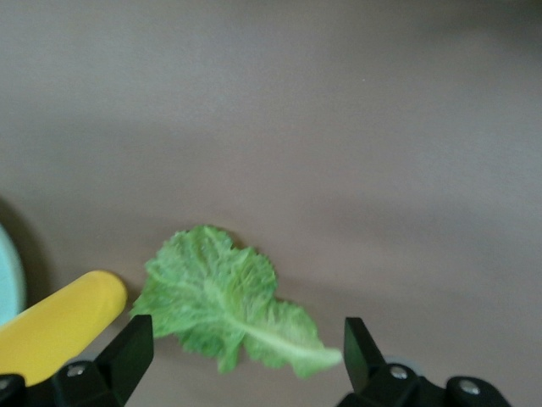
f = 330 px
Q: Which way should the wrist camera pan, left or right, to push the mint green plate seen at 12,275 out of the image soonest?
1. left 2. right
A: 2.
Q: If this photo were printed on thin paper and viewed from the back against a light, which side would the mint green plate seen at 12,275 be on, right or left?
1. right 2. left
A: 1.
